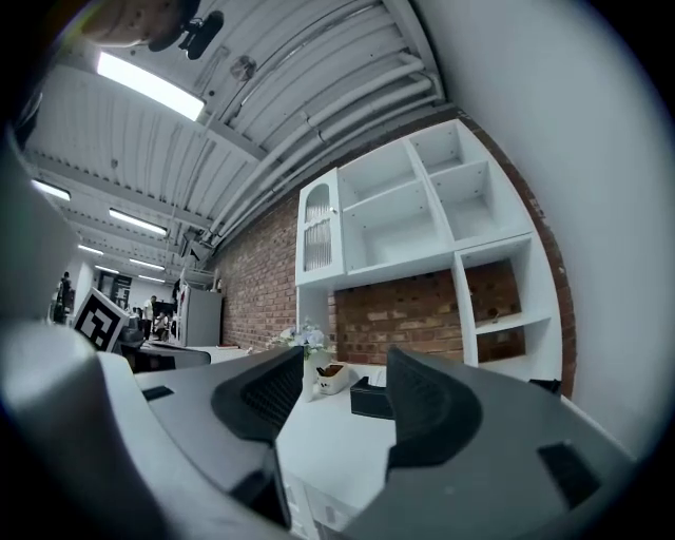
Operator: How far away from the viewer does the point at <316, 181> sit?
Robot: Around 34.8 inches.
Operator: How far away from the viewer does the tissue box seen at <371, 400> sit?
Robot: Around 16.0 inches.
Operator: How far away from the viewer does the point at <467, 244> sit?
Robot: Around 16.3 inches.
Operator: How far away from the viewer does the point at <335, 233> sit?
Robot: Around 27.4 inches.
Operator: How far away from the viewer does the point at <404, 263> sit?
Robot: Around 20.8 inches.
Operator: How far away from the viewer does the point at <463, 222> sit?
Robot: Around 24.2 inches.
